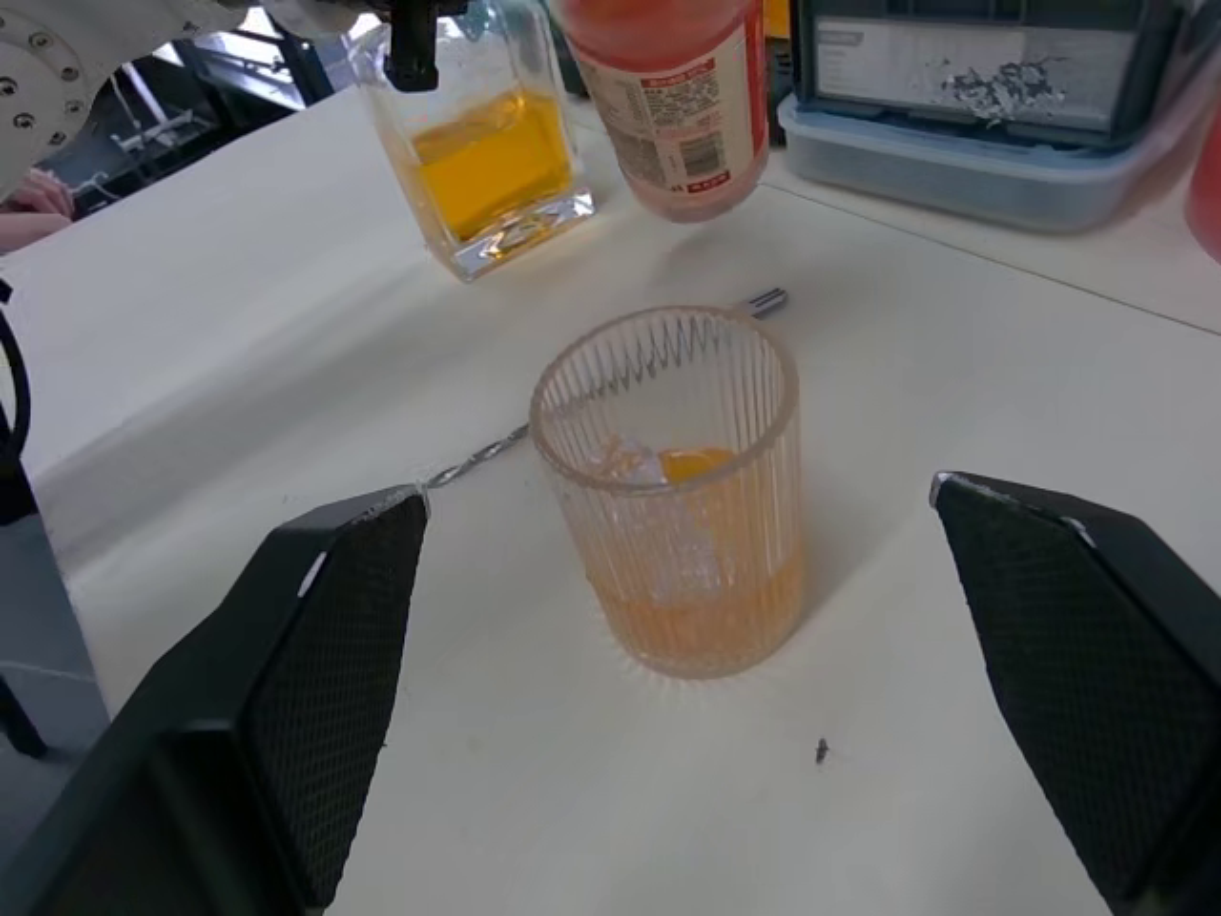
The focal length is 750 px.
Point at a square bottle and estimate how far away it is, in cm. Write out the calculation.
Pixel: (477, 153)
Endpoints: (391, 163), (565, 113)
Apparent size = sqrt((565 - 391)^2 + (163 - 113)^2) = 181 px
True size: about 9.2 cm
Depth = focal length * true size / apparent size = 750 * 9.2 / 181 = 38.1 cm
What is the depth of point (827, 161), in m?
0.39
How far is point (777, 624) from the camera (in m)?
0.22
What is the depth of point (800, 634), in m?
0.23
